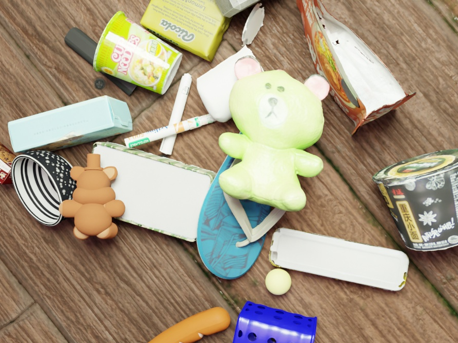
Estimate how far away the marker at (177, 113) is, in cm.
75.6
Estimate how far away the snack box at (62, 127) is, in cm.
75.3
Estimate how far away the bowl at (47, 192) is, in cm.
75.8
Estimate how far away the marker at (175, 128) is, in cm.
74.0
